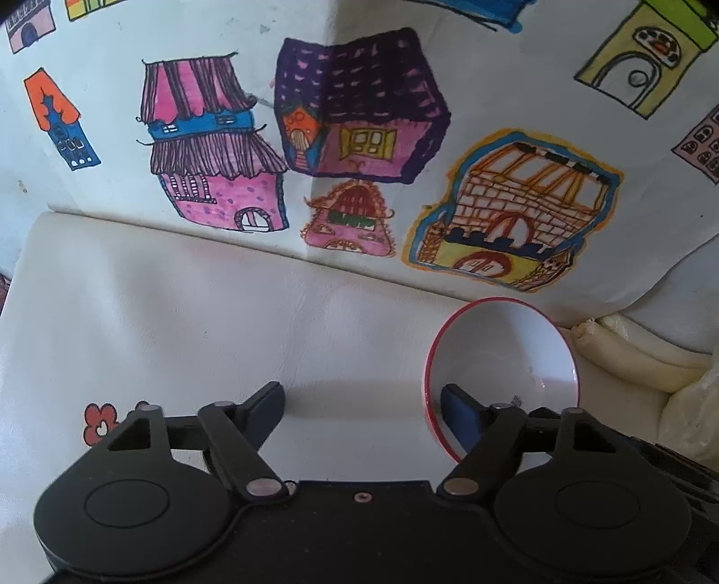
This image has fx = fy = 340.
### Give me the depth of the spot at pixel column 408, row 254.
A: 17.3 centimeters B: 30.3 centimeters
A

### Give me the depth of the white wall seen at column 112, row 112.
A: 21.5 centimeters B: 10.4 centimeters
B

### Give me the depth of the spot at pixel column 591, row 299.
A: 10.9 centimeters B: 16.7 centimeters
B

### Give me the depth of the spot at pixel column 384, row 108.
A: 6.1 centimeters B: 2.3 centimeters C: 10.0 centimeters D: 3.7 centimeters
C

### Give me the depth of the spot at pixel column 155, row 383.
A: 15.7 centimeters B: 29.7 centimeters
A

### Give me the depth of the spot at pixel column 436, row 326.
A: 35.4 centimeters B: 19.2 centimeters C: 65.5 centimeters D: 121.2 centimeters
B

